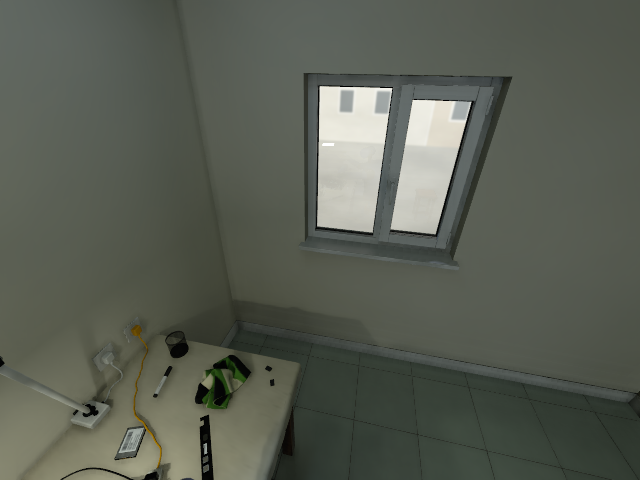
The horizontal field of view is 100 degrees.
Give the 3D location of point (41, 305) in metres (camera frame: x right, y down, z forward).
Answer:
(-0.926, 0.218, 0.885)

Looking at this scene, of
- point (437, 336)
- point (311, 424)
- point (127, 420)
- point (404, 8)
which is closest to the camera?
point (127, 420)

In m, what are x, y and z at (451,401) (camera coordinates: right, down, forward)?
(0.922, 1.133, 1.867)

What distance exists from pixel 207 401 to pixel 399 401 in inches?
53.61

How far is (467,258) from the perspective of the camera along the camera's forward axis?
161.7 cm

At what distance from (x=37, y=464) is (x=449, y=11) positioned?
2.289 metres

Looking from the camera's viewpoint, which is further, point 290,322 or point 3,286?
point 290,322

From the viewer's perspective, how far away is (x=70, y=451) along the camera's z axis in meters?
0.946

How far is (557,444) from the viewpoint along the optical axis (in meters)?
1.653

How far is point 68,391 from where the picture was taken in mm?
1004

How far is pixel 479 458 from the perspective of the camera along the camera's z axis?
158.1cm

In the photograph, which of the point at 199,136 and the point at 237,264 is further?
the point at 237,264

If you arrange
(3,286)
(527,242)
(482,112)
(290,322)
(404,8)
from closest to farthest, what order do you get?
(3,286)
(404,8)
(482,112)
(527,242)
(290,322)

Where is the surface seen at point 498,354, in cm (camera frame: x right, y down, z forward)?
(129.4, 83.0, 193.0)

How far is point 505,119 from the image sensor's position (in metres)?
1.241

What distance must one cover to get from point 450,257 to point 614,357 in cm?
129.1

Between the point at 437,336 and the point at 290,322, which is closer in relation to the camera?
the point at 437,336

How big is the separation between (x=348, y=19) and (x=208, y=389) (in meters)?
1.729

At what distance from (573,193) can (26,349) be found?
7.676ft

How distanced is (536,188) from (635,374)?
62.48 inches

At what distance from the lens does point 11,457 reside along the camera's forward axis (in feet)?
2.802

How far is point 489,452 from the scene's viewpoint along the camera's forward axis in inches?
63.31

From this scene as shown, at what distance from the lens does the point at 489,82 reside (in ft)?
4.115
